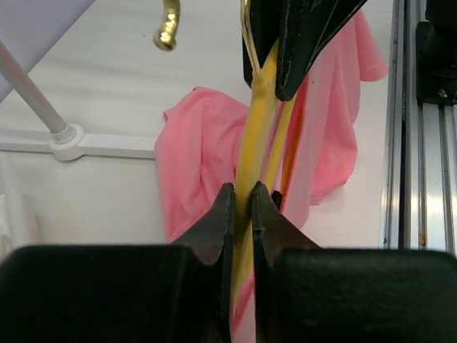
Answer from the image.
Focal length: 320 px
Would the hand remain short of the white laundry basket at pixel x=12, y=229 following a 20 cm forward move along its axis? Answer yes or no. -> no
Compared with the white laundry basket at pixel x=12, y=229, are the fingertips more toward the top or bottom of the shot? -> top
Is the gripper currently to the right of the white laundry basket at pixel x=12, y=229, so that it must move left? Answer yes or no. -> yes
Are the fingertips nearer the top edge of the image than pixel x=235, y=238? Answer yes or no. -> yes
